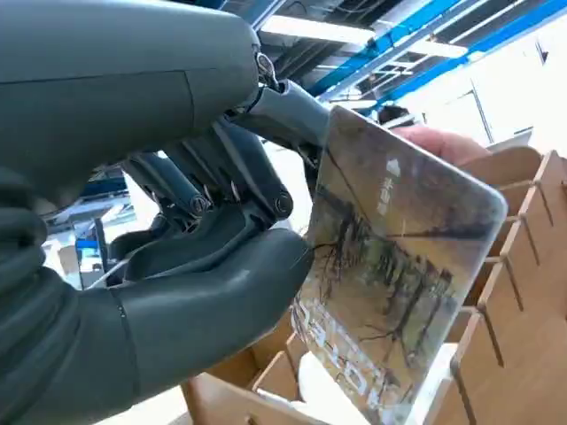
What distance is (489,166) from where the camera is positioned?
0.21m

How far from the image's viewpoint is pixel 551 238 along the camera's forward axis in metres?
0.17

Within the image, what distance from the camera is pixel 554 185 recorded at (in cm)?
17.5

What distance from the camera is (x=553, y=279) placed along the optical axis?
6.41 inches

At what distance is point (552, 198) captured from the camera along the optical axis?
17.2 centimetres

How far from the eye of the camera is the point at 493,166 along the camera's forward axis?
207 mm

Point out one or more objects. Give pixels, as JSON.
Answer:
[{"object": "card", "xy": [392, 282]}]
